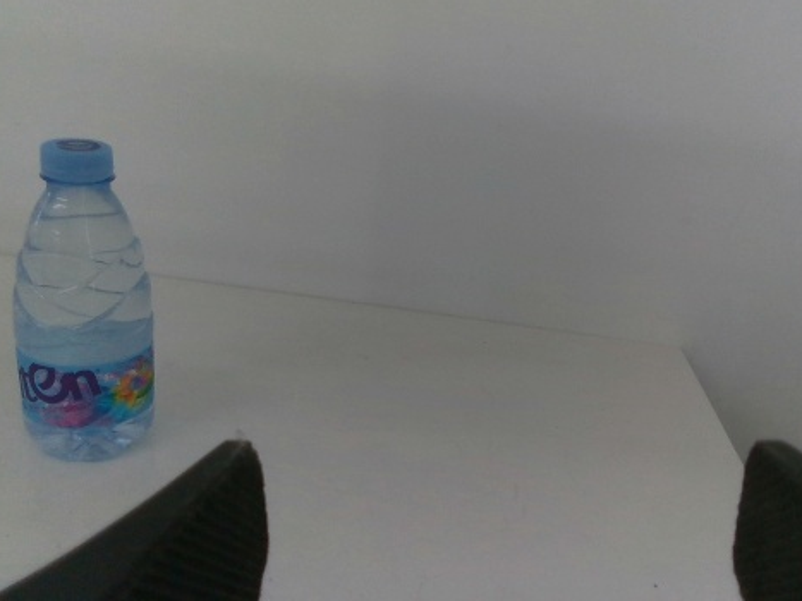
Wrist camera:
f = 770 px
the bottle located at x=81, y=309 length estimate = 16.6 cm
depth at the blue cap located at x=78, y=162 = 36.7 cm
